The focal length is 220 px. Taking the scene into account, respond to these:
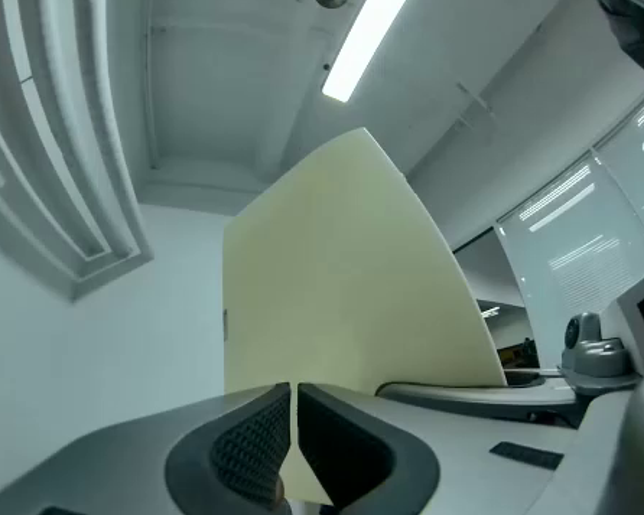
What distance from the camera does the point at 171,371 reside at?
3.510ft

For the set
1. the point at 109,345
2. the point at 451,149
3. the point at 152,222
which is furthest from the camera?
the point at 451,149

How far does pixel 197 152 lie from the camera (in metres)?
2.130

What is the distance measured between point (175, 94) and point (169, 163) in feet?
2.524

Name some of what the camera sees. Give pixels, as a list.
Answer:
- cream panel [350,276]

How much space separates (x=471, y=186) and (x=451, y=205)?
32.3 centimetres

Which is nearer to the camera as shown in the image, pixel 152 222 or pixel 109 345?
pixel 109 345

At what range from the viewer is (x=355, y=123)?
2242 millimetres

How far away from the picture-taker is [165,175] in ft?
6.314

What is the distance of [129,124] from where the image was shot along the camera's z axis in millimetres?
1291

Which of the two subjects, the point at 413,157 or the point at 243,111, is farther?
the point at 413,157

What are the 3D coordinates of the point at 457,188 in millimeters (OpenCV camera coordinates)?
(1591, -834, 2379)

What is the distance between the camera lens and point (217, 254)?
162.4cm

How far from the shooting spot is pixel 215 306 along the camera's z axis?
4.654 ft

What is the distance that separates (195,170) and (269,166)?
0.830 meters

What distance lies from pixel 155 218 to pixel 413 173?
10.201ft

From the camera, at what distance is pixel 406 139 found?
244.4 centimetres

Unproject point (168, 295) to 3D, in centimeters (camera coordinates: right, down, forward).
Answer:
(-108.4, 24.9, 130.0)
